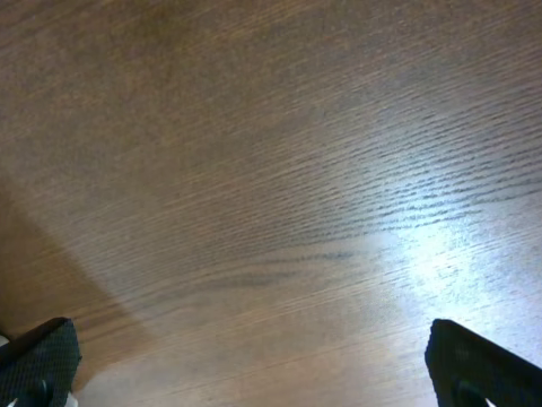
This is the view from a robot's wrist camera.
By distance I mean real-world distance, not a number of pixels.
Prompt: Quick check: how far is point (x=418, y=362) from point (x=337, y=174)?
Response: 16.6 cm

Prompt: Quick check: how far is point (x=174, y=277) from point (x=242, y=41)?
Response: 14.0 cm

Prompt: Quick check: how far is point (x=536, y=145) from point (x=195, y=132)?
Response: 17.7 cm

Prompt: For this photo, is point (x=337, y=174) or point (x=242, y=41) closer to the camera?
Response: Point (x=242, y=41)

